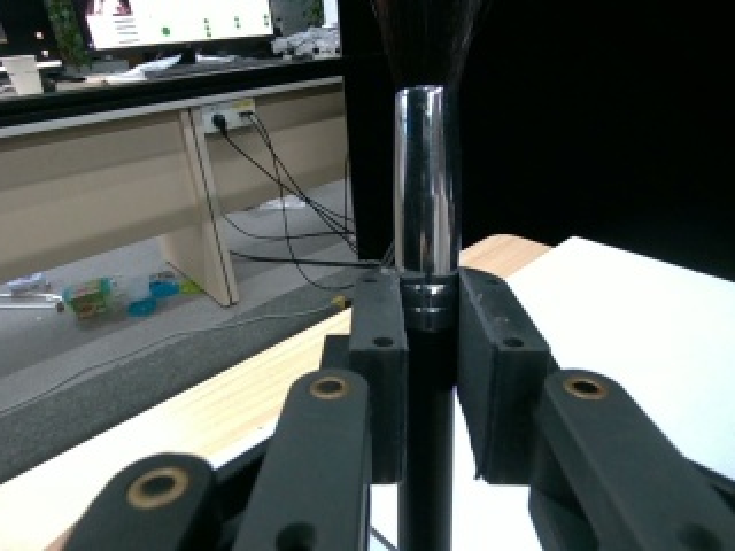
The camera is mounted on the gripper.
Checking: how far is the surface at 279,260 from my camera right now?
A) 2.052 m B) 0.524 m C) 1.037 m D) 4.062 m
A) 2.052 m
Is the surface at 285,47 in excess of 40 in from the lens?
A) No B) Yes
B) Yes
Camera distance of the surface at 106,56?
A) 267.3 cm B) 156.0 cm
B) 156.0 cm
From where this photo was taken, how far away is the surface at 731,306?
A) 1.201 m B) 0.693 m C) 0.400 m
C) 0.400 m
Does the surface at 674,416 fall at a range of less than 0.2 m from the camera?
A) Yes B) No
B) No
